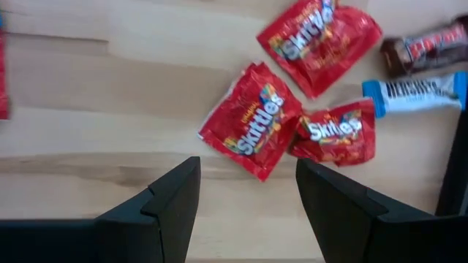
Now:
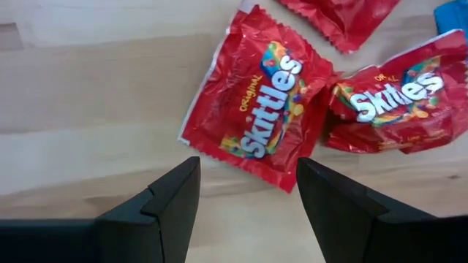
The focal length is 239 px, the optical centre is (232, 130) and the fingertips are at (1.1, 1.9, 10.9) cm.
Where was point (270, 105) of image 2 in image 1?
[261, 121]
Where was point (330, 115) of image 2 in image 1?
[296, 134]
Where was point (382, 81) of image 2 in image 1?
[328, 118]
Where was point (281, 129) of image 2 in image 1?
[265, 138]
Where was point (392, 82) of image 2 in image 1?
[334, 120]
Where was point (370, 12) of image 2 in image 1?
[326, 77]
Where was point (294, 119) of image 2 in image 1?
[274, 132]
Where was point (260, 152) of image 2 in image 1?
[249, 151]
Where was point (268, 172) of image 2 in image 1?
[251, 165]
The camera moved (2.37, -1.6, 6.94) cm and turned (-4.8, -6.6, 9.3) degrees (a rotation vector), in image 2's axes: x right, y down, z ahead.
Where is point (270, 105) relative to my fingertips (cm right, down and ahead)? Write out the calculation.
Match in image 1: (261, 121)
Lens distortion: small
With the camera's turn undone = (261, 121) rotated by (4.8, 6.6, -9.3) degrees = (286, 94)
Disparity in x = 286 - 270 = 16 px
Pixels from centre = 286 - 232 = 54 px
Depth = (focal length * move right - pixels from centre * move ahead) / disparity = (239 * 2.37 - 54 * 6.94) / 16 = (566.43 - 374.76) / 16 = 191.67 / 16 = 12.0 cm
Right of the camera = (x - centre x) * depth / focal length = (270 - 232) * 12.0 / 239 = 1.9 cm
Down from the camera = (y - centre y) * depth / focal length = (105 - 130) * 12.0 / 239 = -1.3 cm
From the fingertips = (right, down, depth) - fingertips = (1.9, -1.3, 12.0) - (1.1, 1.9, 10.9) = (0.8, -3.2, 1.1) cm
If I closed now, would that point be between the fingertips? no
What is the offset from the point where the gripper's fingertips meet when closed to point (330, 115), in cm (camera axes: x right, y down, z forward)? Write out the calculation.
Match in image 1: (296, 134)
Lens distortion: small
With the camera's turn undone = (296, 134) rotated by (4.8, 6.6, -9.3) degrees = (325, 101)
Disparity in y = 101 - 115 = -14 px
Pixels from centre = 101 - 130 = -29 px
Depth = (focal length * move down - pixels from centre * move ahead) / disparity = (239 * (-1.6) - (-29) * 6.94) / (-14) = (-382.4 - (-201.26)) / (-14) = -181.14 / (-14) = 12.9 cm
Right of the camera = (x - centre x) * depth / focal length = (330 - 232) * 12.9 / 239 = 5.3 cm
Down from the camera = (y - centre y) * depth / focal length = (115 - 130) * 12.9 / 239 = -0.8 cm
From the fingertips = (right, down, depth) - fingertips = (5.3, -0.8, 12.9) - (1.1, 1.9, 10.9) = (4.2, -2.7, 2.0) cm
If I closed now, would that point be between the fingertips? no
